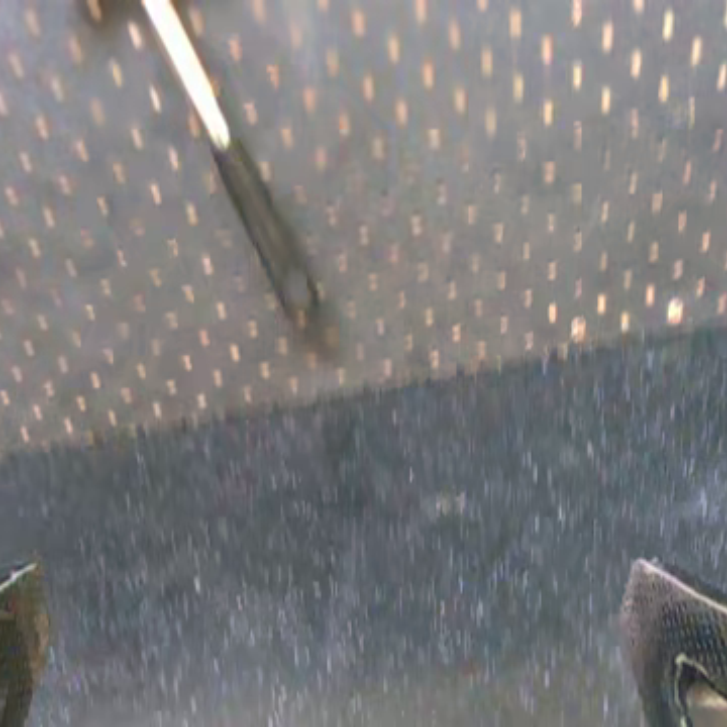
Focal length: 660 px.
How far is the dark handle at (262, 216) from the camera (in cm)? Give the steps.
Actual size ≈ 8.9 cm
Edges: (228, 144), (308, 312)
Size in pixels = √((308 - 228)² + (312 - 144)²) = 186 px
Distance from the camera = focal length · actual size / size in pixels = 660 · 8.9 / 186 = 31.6 cm
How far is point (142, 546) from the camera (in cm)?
31.1
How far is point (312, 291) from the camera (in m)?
0.33
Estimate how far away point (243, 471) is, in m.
0.34
